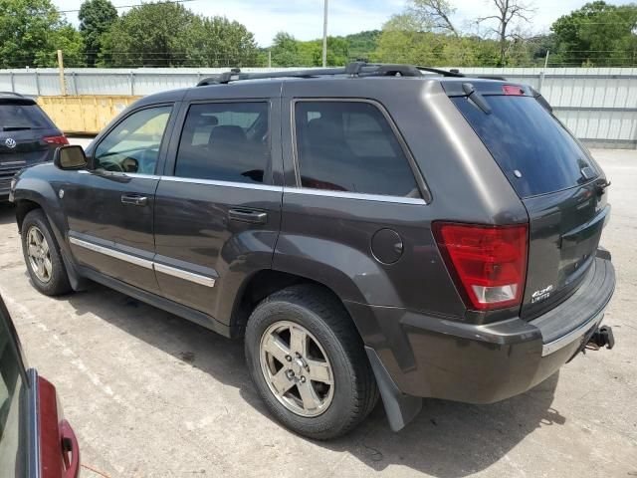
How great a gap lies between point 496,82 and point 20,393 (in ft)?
8.19

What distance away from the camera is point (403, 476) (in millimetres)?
2500

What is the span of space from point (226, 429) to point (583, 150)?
104 inches

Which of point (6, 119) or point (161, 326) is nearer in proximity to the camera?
point (161, 326)

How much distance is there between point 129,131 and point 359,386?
102 inches

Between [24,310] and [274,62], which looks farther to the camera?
[274,62]

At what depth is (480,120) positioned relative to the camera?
7.59 ft

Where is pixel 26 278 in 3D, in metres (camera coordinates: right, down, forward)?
(-2.97, 0.40, 5.17)

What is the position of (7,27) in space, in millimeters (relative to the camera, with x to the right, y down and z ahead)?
(-31015, -21090, 50781)

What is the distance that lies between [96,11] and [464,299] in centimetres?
8351

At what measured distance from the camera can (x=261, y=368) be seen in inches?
114

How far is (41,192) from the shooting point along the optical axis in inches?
170

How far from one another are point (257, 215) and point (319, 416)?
1.11 meters

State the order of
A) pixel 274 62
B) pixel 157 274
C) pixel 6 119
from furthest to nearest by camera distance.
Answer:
pixel 274 62 > pixel 6 119 > pixel 157 274

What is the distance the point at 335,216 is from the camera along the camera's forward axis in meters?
2.41

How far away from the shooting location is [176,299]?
339 centimetres

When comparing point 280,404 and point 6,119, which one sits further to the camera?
point 6,119

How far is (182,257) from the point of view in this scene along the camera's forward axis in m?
3.21

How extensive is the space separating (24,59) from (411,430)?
61.3 meters

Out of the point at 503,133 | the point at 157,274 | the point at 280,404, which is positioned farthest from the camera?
the point at 157,274

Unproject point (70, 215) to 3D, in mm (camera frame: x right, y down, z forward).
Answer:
(-2002, -189, 4105)

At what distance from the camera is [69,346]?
3.78 metres

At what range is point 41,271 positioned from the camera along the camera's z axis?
471cm
